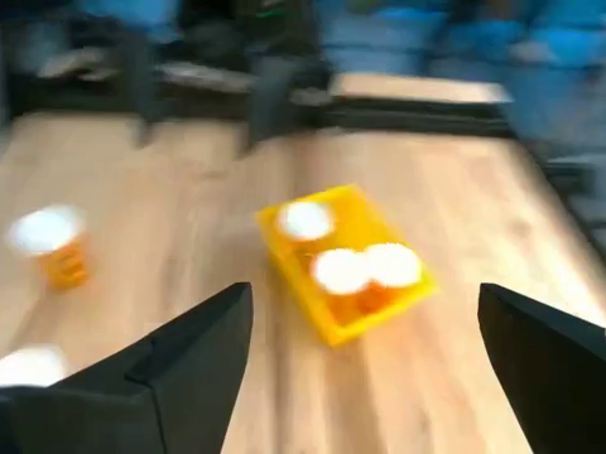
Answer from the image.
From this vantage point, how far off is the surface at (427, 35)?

~297.1 centimeters

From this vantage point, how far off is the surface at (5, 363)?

~27.5 centimeters

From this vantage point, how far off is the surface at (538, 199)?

~55.6 centimeters

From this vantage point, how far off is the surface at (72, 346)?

~35.7 centimeters

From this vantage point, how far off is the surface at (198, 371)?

~7.4 centimeters

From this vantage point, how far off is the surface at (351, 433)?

~32.5 centimeters

